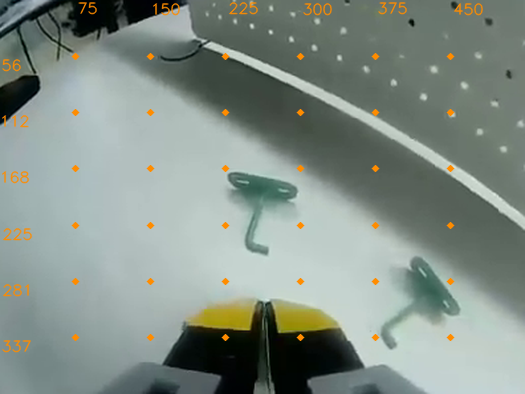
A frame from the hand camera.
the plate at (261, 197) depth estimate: 18.1 cm
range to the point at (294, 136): 22.0 cm
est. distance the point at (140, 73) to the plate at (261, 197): 22.9 cm
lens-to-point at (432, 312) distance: 13.5 cm
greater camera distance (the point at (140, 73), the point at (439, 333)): the point at (140, 73)
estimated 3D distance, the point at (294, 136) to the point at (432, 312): 16.5 cm
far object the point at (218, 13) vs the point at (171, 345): the point at (218, 13)
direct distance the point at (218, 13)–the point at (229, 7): 2.3 cm
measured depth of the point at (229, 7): 24.9 cm
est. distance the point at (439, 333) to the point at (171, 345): 15.0 cm
